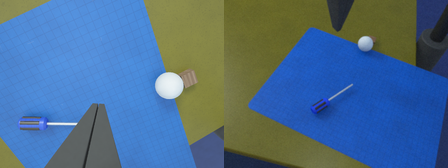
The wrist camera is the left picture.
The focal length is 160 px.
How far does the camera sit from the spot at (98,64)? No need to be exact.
Its depth is about 252 millimeters.
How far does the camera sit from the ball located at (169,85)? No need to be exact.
Its depth is about 229 millimeters.
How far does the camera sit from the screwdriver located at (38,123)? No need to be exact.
Its depth is about 253 millimeters.
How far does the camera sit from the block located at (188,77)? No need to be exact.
Its depth is about 256 millimeters.
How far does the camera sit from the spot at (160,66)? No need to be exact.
Its depth is about 260 millimeters.
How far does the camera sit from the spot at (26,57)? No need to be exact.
Its depth is about 240 millimeters.
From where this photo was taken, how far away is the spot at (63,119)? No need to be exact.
Roughly 278 millimeters.
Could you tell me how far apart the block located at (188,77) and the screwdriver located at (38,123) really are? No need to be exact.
256 millimeters
